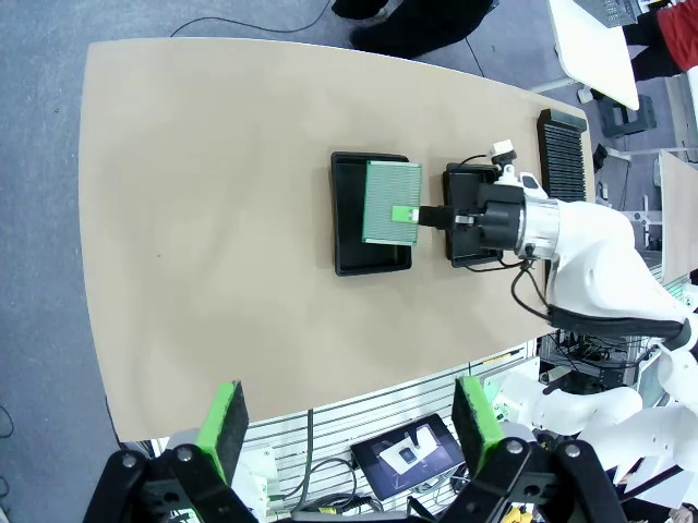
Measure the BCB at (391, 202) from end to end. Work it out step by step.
True span ≈ 11.9 cm
Opposite edges: (389, 244), (394, 161)
Span in pixels = √((394 − 389)² + (244 − 161)²) = 83 px
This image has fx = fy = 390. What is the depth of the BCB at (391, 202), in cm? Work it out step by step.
Depth = focal length × true span ÷ span in pixels = 390 × 11.9 ÷ 83 = 55.9 cm
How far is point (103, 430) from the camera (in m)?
1.204
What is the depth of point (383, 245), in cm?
65.2
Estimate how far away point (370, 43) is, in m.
1.420
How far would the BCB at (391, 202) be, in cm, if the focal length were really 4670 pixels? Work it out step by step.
Depth = focal length × true span ÷ span in pixels = 4670 × 11.9 ÷ 83 = 669.6 cm
